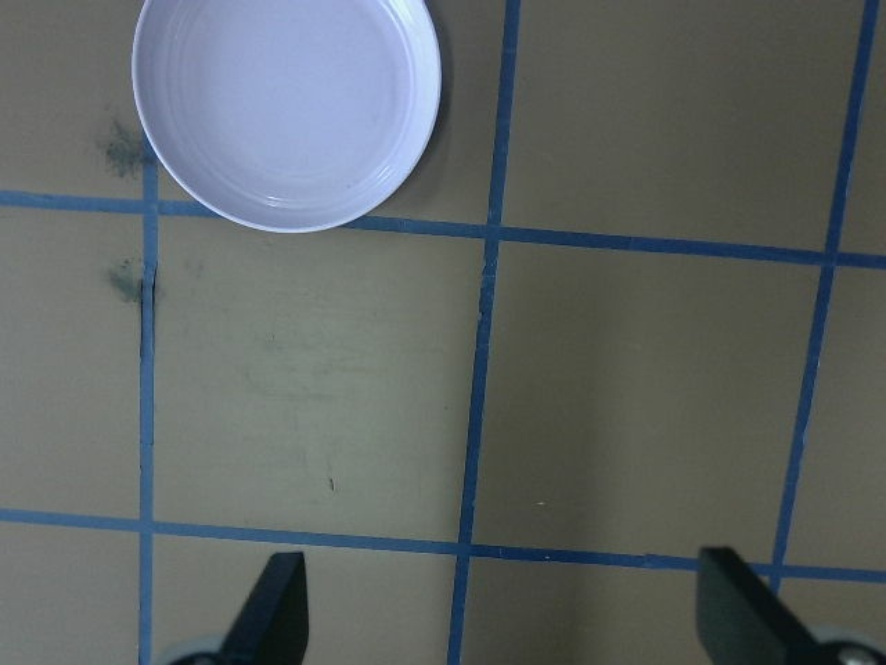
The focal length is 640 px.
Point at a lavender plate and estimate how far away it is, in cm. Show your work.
Pixel: (285, 112)
Endpoints: (139, 116), (436, 116)
Span in pixels = 436 - 139 = 297 px
True span ≈ 19.2 cm
Distance from the camera = focal length * true span / span in pixels = 640 * 19.2 / 297 = 41.4 cm
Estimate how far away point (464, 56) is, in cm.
43.2
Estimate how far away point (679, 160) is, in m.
0.443
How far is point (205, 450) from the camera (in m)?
0.472
